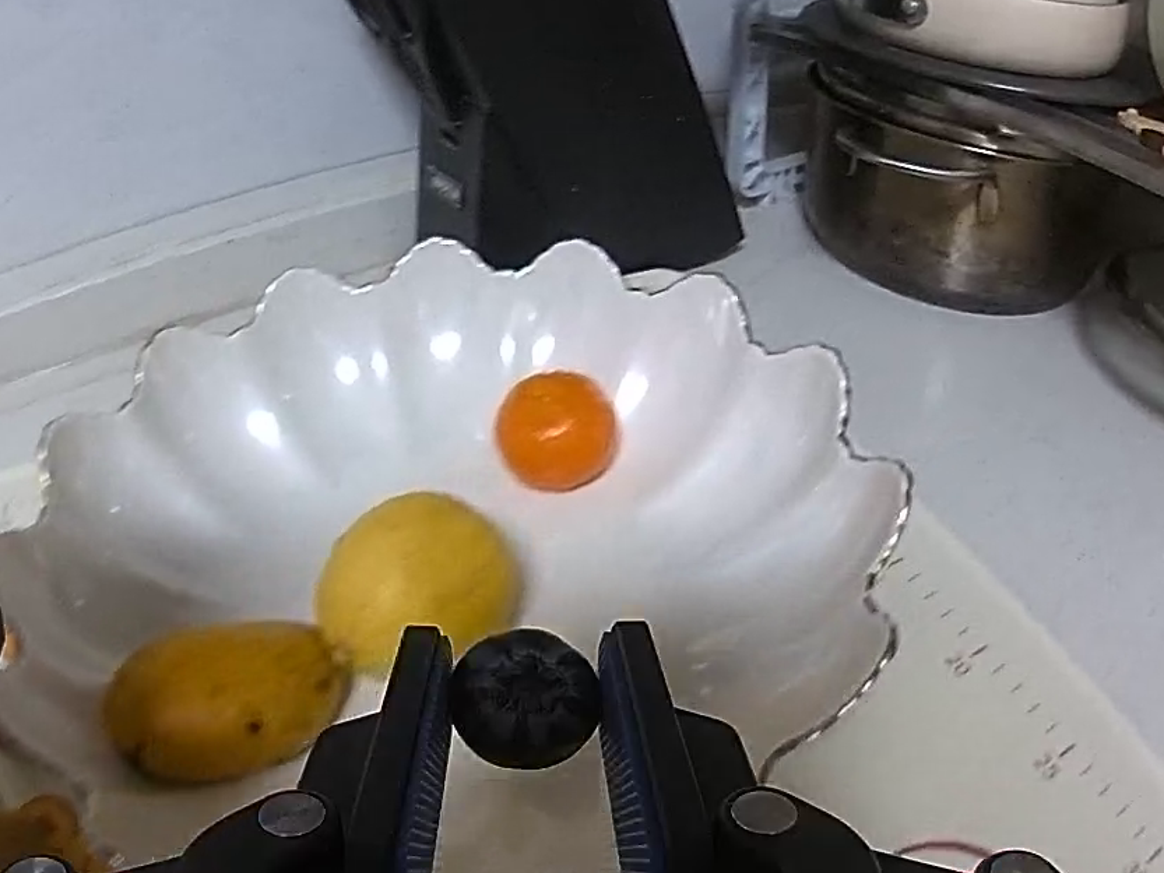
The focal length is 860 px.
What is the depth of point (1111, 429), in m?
0.35
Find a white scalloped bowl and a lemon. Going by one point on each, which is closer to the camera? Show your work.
White scalloped bowl: pixel (738, 524), depth ≈ 29.2 cm
Lemon: pixel (421, 556), depth ≈ 24.2 cm
Depths: 24.2 < 29.2
Closer to the camera: lemon
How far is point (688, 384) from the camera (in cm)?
32.5
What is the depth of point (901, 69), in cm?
37.8
